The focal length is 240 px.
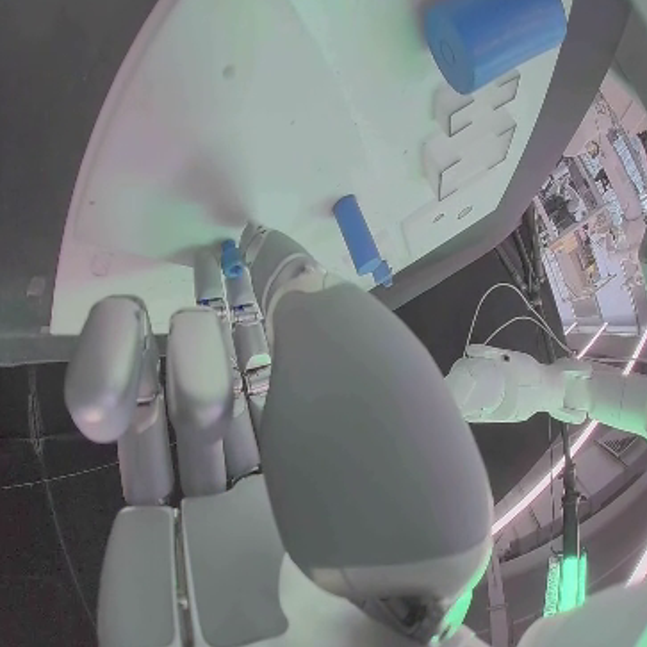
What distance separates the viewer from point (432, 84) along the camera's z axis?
0.097m

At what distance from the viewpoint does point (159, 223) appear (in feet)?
0.322

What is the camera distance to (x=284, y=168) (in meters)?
0.112

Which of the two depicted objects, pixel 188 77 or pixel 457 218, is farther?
pixel 457 218

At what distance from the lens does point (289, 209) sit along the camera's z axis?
0.460ft

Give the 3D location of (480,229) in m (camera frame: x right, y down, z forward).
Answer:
(0.293, -0.139, 0.384)

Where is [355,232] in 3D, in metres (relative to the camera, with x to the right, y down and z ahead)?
(0.019, -0.043, 0.138)

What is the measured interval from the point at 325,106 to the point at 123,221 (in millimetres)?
103

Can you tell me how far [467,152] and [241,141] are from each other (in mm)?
148

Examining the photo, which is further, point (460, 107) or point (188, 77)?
point (460, 107)

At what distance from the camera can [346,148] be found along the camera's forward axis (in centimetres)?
11.8

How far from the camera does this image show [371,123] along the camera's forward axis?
0.111m

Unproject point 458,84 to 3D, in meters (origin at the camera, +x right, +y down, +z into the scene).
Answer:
(0.059, -0.081, 0.075)

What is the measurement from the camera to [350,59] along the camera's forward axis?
76 millimetres

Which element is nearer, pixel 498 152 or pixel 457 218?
pixel 498 152

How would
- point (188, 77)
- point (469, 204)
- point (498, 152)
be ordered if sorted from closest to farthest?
point (188, 77) < point (498, 152) < point (469, 204)

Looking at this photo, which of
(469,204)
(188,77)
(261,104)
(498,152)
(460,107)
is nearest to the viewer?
(188,77)

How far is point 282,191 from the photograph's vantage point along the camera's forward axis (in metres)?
0.125

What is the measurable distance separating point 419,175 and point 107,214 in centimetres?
20.2

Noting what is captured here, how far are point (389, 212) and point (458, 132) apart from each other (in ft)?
0.282

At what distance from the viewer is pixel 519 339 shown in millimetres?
627

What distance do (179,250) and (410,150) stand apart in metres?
0.154

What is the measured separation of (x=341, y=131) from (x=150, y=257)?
0.117m
